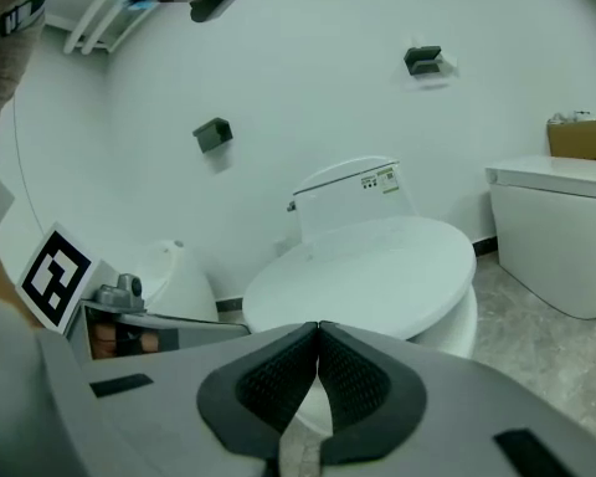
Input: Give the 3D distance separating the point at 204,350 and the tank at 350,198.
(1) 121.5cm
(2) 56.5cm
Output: (2)
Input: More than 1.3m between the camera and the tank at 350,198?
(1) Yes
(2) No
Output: (2)
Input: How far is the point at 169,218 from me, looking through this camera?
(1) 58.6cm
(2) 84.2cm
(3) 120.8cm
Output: (3)
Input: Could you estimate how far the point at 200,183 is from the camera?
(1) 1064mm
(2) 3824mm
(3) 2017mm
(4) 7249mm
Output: (1)
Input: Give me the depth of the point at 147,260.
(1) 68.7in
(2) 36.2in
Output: (2)
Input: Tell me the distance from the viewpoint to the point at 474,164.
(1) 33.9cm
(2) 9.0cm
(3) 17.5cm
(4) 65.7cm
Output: (4)
